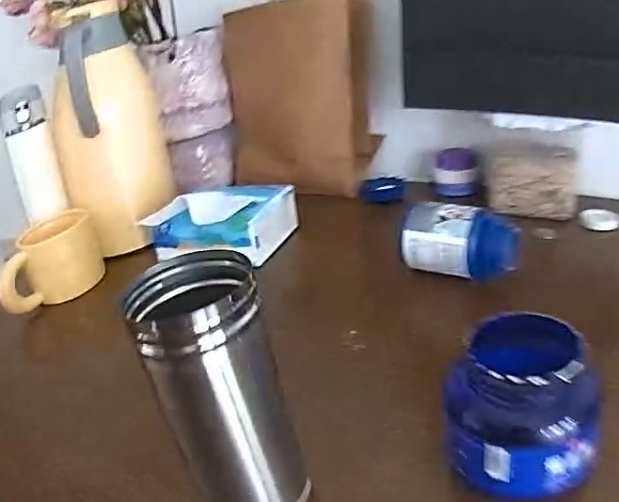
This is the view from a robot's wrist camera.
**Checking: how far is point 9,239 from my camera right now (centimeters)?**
136.2 centimeters

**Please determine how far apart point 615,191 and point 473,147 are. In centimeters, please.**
18.5 centimeters

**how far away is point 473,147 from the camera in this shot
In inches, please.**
27.6 inches

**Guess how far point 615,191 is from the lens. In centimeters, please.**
62.8 centimeters

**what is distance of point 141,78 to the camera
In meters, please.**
0.661 meters

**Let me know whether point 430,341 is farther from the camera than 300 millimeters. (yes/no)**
yes

